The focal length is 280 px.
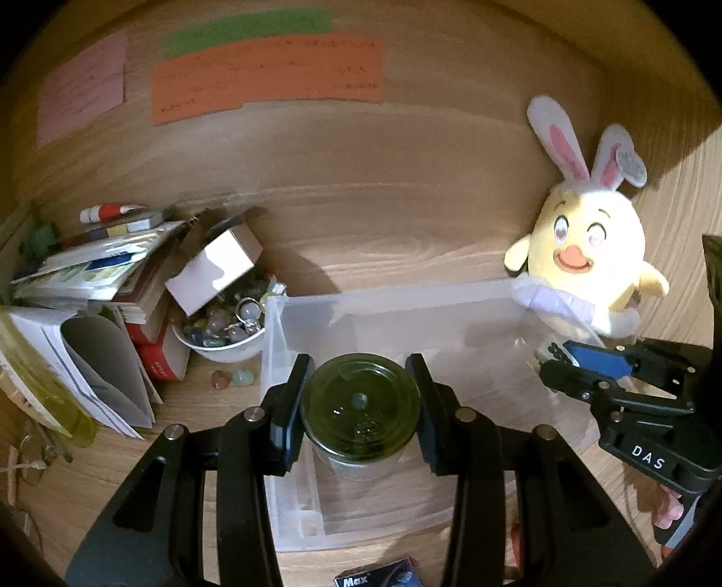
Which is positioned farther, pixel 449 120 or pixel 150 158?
pixel 449 120

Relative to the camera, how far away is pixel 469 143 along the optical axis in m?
0.240

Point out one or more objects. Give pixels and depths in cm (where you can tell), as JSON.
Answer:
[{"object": "green glass jar", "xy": [360, 413]}, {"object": "clear plastic bin", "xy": [406, 307]}, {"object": "small cardboard box", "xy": [215, 273], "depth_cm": 18.7}, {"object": "wooden worktop", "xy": [384, 226], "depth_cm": 28.1}]

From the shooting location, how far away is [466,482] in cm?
5.1

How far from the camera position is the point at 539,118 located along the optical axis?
0.212 metres

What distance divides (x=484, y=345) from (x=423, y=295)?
10.7 cm

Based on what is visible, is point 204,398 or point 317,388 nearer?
point 317,388

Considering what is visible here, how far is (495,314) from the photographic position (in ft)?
0.837

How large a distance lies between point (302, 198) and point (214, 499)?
26.7 centimetres

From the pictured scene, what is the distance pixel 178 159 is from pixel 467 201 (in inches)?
11.76

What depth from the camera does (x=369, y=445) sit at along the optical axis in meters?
0.079

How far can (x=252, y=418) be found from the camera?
7.4cm

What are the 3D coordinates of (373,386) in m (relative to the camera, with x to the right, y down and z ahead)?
(0.005, 0.033, 0.093)

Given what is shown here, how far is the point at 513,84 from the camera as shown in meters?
0.200

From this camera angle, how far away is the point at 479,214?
0.294m

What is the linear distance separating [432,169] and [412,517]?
300 millimetres

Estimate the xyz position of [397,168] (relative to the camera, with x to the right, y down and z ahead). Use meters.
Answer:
(0.036, -0.119, 0.246)

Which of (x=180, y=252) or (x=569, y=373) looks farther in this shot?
(x=180, y=252)
